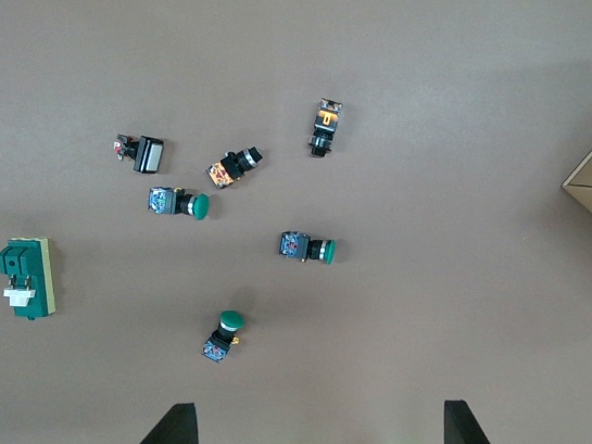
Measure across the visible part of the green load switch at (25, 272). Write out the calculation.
True size ≈ 12.5 cm
Endpoints: (22, 238), (30, 319)
Size in the image = √((30 - 22)² + (319 - 238)²) = 81 px
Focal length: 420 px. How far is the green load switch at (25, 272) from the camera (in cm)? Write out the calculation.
Distance from the camera = focal length · true size / size in the image = 420 · 12.5 / 81 = 64.8 cm
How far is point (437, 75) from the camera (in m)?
0.588
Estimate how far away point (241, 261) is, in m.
0.648
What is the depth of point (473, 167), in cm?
61.5
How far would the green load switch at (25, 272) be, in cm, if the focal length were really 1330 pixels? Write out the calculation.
Distance from the camera = focal length · true size / size in the image = 1330 · 12.5 / 81 = 205.2 cm
